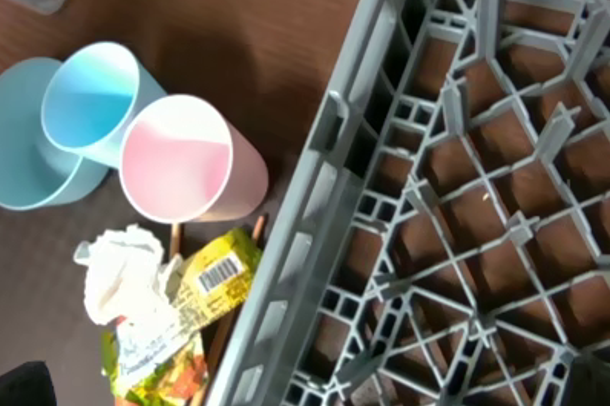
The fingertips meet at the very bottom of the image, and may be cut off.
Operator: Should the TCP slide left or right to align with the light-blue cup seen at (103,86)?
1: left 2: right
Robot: 1
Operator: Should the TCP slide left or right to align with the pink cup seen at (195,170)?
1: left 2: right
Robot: 1
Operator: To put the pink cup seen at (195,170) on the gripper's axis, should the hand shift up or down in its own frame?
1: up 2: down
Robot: 2
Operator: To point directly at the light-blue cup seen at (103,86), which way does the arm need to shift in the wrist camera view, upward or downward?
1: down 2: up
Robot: 2
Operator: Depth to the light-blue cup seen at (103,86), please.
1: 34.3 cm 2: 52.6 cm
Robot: 1
